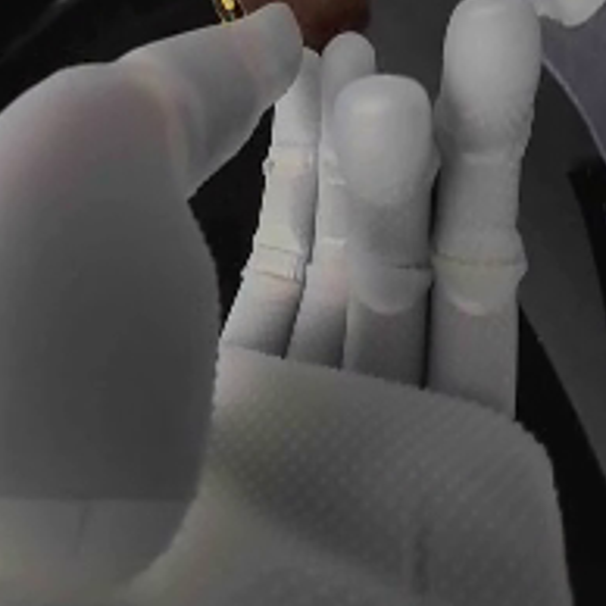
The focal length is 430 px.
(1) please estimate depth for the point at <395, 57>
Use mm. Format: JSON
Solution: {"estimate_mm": 352}
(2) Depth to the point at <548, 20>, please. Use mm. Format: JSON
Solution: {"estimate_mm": 174}
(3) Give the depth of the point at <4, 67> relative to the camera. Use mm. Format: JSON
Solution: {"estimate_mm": 1042}
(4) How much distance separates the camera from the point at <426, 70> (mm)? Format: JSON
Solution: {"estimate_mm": 312}
